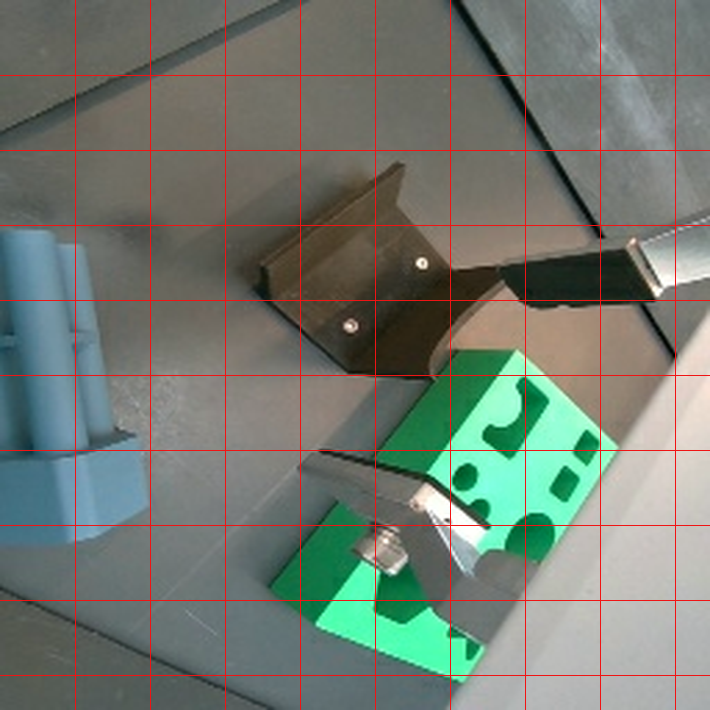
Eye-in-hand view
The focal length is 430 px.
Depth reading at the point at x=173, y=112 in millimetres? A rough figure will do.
Close to 279mm.
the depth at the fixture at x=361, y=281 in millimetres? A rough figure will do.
Approximately 339mm.
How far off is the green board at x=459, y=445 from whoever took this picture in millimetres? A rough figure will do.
About 328mm from the camera.
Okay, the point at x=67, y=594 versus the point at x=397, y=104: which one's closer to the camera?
The point at x=67, y=594 is nearer the lens.
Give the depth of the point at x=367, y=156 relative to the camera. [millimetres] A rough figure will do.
Its depth is about 347mm.
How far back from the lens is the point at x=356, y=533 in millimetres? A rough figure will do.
It's roughly 309mm from the lens.
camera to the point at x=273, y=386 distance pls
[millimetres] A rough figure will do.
315mm from the camera.
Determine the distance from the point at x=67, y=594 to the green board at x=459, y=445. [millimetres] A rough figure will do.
Best guess: 214mm.
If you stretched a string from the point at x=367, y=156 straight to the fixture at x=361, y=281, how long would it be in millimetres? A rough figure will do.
102mm
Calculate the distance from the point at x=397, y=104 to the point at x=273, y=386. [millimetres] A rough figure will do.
That's roughly 247mm.
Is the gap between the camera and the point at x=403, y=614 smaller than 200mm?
no
